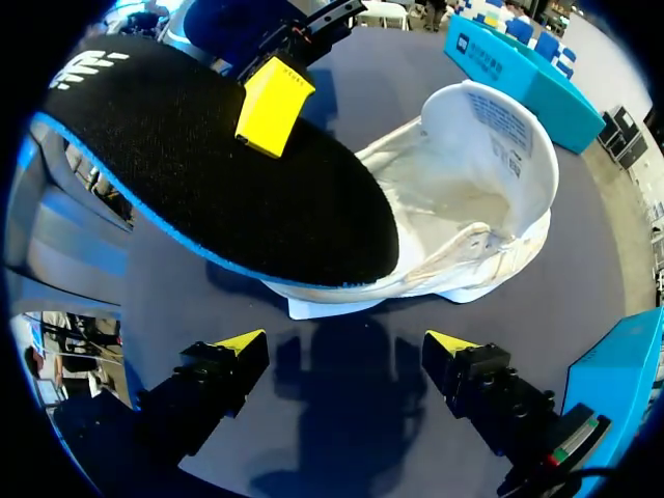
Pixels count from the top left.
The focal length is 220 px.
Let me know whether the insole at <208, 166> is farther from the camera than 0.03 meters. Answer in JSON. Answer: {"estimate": true}
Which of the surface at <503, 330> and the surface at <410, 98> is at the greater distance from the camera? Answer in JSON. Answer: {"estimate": "surface at <410, 98>"}
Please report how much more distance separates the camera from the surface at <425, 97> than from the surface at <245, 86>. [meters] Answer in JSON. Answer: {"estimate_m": 0.209}
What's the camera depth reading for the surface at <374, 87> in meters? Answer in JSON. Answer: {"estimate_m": 0.283}
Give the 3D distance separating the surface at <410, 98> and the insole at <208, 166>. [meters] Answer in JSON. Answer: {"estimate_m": 0.343}
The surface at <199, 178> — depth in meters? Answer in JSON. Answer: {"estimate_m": 0.055}
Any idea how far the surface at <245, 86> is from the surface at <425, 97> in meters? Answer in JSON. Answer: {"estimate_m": 0.332}
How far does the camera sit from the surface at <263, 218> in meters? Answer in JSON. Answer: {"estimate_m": 0.070}
